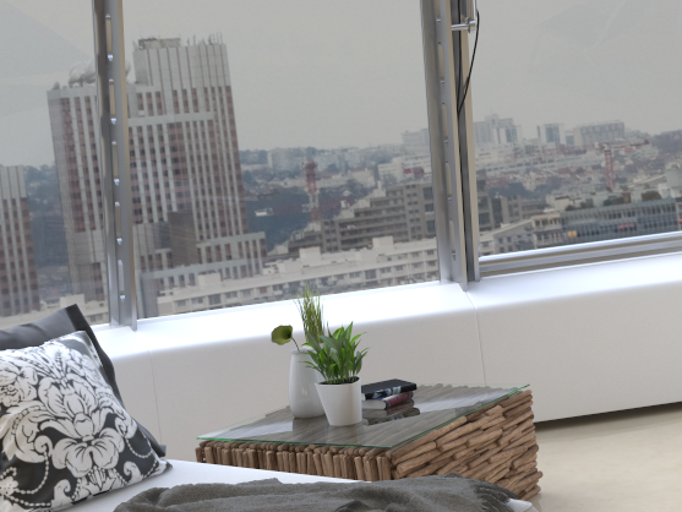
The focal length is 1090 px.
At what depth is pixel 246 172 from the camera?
537 centimetres

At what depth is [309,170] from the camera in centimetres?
541

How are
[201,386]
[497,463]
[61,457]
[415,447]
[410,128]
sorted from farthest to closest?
[410,128] → [201,386] → [497,463] → [415,447] → [61,457]

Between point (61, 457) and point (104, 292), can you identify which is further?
point (104, 292)

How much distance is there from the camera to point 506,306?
17.0ft

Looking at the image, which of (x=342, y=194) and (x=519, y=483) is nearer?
(x=519, y=483)

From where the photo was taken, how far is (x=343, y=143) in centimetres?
539

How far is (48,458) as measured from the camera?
3036 millimetres

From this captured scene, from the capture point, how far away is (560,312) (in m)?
5.21

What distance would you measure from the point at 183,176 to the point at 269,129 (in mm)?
489

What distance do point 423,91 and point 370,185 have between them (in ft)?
1.78

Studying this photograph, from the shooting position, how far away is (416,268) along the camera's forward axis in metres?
5.65

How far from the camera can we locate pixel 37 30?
16.0 ft

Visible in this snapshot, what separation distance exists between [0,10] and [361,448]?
8.56ft

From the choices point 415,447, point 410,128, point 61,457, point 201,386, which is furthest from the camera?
point 410,128

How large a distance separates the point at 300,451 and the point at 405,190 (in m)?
2.09

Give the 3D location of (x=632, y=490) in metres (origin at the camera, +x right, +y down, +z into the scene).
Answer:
(1.10, 0.88, 4.13)

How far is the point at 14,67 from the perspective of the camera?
4857mm

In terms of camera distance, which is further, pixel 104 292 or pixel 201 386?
pixel 104 292

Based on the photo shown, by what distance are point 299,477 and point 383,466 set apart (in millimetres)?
432

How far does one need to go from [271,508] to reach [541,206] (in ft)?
11.0

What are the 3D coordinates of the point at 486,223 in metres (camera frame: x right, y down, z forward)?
(0.75, -0.17, 5.61)

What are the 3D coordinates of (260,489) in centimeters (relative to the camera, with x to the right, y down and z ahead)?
(-21, 59, 280)
